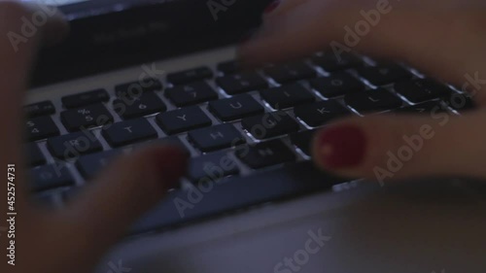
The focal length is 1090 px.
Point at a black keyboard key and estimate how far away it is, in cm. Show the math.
Location: (237, 194)
Edge pixels: (130, 229), (342, 179)
Span in the image = √((342 - 130)² + (229 - 179)²) = 218 px
Real span ≈ 6.9 cm
Depth = focal length · real span / span in the image = 1090 · 6.9 / 218 = 34.5 cm
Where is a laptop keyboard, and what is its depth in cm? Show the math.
Location: (220, 126)
Edge pixels: (29, 157), (465, 95)
Span in the image = √((465 - 29)² + (157 - 95)²) = 440 px
Real span ≈ 15.2 cm
Depth = focal length · real span / span in the image = 1090 · 15.2 / 440 = 37.7 cm
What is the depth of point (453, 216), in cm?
34.2
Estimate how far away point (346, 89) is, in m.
0.401
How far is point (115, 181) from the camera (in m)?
0.307
